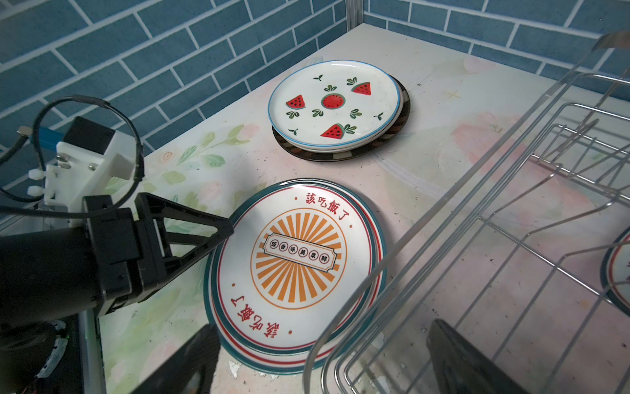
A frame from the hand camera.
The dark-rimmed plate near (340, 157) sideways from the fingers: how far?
3.3 centimeters to the right
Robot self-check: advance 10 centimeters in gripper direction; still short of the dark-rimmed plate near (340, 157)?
yes
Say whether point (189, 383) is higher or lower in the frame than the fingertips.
lower
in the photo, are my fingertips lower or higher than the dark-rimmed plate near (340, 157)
lower
